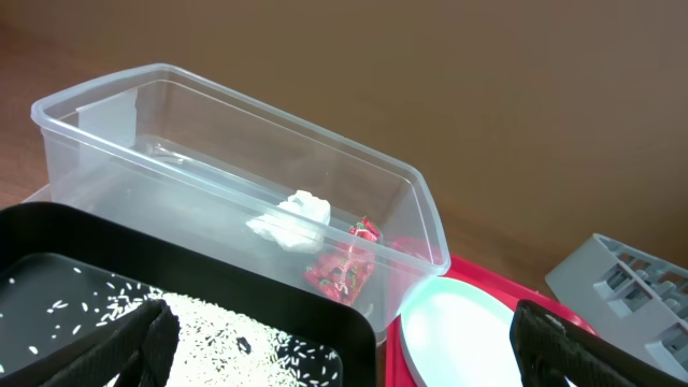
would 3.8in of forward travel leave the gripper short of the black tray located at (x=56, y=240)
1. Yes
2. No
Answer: 1. Yes
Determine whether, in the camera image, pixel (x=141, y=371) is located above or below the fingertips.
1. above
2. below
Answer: 2. below
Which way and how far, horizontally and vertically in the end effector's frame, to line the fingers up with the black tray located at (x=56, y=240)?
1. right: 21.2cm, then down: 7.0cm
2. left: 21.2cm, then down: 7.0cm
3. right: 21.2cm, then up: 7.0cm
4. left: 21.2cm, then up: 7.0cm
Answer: 2. left: 21.2cm, then down: 7.0cm
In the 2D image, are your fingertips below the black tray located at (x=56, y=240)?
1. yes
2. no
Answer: 1. yes
